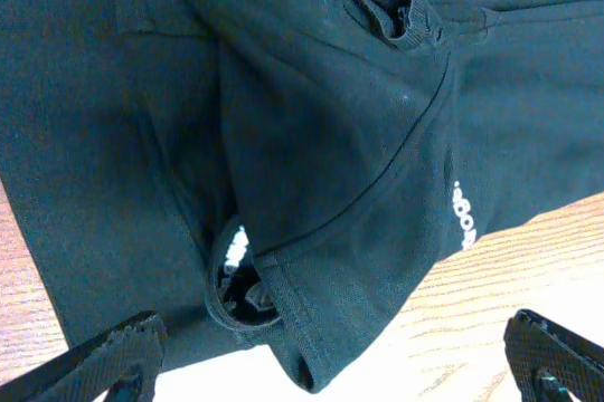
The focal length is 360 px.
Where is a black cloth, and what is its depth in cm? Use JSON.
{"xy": [151, 141], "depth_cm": 17.7}
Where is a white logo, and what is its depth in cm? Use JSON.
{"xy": [462, 206], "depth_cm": 21.3}
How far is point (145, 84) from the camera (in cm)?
17.7
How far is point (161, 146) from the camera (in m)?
0.177
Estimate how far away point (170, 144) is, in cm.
17.8
